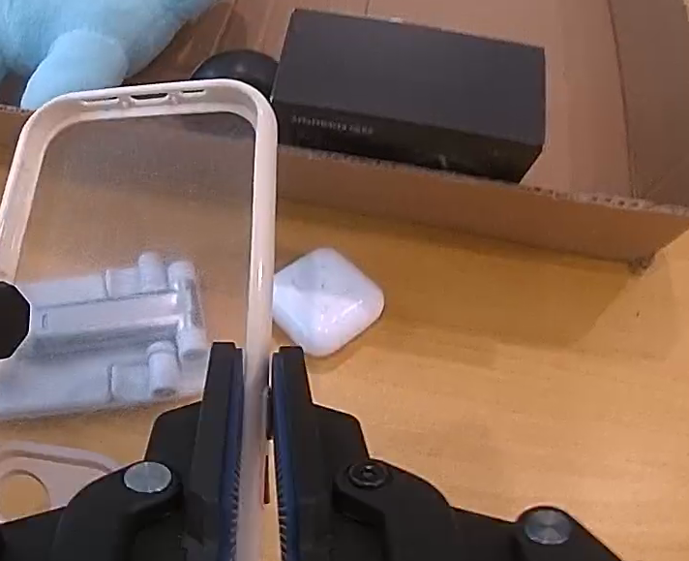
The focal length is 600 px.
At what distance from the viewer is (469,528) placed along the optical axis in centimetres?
7.7

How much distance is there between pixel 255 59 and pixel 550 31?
195 millimetres

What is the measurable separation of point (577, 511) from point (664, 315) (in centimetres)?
11.6

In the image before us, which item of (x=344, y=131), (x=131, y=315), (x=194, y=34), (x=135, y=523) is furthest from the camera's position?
(x=194, y=34)

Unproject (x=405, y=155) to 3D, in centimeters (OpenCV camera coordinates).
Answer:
(2.3, -4.5, 21.7)

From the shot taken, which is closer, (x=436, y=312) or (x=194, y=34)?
(x=436, y=312)

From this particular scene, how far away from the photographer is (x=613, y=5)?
346 millimetres

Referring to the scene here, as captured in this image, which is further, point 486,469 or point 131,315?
point 486,469

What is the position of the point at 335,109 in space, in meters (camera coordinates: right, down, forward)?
(-0.002, -0.058, 0.197)

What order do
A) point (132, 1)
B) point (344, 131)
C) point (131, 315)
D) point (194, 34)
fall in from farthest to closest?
point (194, 34) → point (132, 1) → point (344, 131) → point (131, 315)

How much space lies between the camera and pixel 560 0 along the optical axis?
34.8 centimetres

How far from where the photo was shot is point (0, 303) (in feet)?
0.383

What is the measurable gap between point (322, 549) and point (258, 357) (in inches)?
2.07

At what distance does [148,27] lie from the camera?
25.5cm

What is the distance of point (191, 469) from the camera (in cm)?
8.0

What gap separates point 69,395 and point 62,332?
0.016 meters

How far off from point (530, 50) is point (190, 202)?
0.136 metres

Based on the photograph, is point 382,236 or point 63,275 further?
point 382,236

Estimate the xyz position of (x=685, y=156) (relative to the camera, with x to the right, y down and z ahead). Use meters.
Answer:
(0.167, -0.052, 0.252)

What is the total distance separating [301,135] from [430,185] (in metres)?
0.054

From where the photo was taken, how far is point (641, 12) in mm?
305

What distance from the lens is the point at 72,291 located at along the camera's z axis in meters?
0.141

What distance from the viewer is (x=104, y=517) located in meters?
0.067
